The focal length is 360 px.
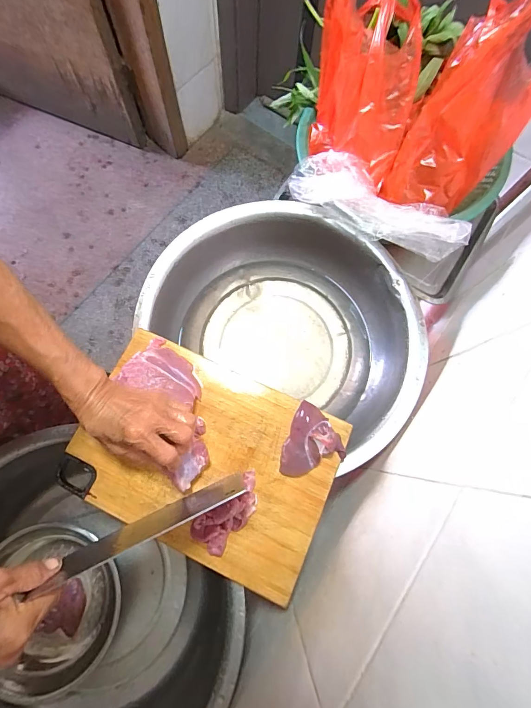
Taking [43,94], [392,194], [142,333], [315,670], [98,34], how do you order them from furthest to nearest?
[43,94], [98,34], [392,194], [142,333], [315,670]

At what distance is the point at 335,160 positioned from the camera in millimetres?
563

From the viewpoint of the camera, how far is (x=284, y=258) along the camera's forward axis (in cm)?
65.4

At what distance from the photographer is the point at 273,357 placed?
2.099ft

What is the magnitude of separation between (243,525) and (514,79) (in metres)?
0.666

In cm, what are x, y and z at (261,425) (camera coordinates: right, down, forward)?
(-0.6, 9.4, 47.9)

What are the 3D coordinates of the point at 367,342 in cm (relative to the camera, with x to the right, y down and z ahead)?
(17.8, -2.2, 63.7)

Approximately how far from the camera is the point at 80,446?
0.462 metres

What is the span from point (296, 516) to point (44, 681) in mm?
402

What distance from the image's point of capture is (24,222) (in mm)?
1289

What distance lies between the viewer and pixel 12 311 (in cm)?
32.2

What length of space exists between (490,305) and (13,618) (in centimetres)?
70.4

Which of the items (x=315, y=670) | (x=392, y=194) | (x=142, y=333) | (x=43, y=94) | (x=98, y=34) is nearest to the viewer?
(x=315, y=670)

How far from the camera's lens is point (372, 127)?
556mm

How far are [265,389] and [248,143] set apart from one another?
1.254 m

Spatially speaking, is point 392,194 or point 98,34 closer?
point 392,194

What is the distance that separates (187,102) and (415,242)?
119.2 cm

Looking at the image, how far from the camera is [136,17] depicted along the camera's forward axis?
95.9cm

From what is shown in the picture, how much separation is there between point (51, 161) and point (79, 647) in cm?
156.8

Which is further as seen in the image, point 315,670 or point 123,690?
point 123,690

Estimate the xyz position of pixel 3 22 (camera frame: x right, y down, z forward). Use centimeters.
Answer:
(-84.3, -106.9, 108.0)

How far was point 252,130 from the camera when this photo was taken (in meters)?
1.379

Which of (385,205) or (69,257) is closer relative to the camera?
(385,205)
